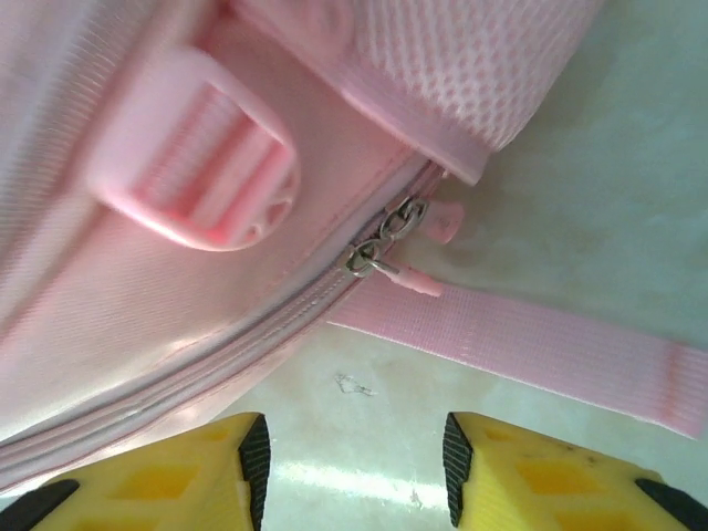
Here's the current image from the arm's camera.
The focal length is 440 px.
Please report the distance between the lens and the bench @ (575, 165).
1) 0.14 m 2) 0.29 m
1) 0.14 m
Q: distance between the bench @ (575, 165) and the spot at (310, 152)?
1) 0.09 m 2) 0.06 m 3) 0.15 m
1) 0.09 m
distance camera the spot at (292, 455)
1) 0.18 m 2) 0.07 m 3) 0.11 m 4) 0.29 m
1) 0.18 m
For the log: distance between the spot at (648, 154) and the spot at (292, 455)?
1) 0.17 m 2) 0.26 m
1) 0.17 m
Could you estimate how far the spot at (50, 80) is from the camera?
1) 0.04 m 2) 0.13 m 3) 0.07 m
3) 0.07 m
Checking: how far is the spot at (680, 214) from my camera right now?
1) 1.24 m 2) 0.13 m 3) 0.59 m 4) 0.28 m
2) 0.13 m
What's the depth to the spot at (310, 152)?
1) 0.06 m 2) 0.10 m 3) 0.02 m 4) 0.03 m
2) 0.10 m
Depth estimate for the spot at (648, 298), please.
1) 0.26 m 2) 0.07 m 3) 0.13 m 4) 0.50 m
3) 0.13 m
